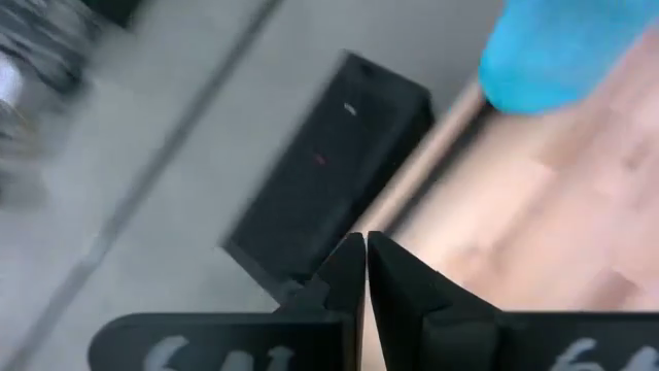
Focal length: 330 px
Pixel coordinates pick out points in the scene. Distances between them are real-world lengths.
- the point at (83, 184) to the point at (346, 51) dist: 179 centimeters
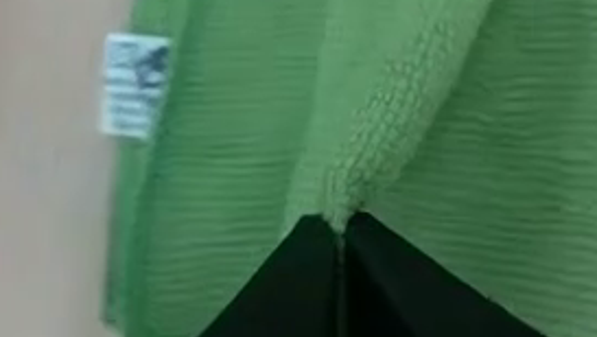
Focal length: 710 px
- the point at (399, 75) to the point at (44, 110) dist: 8 centimeters
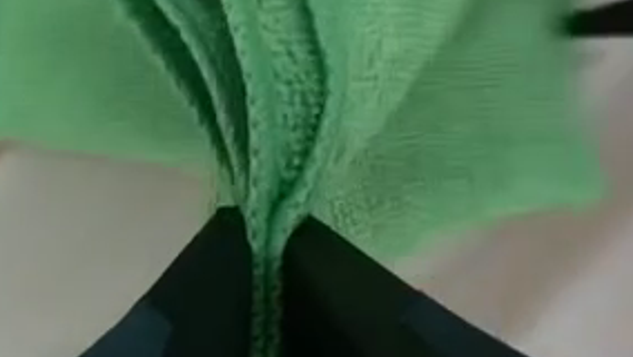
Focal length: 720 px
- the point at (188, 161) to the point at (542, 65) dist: 10 centimeters
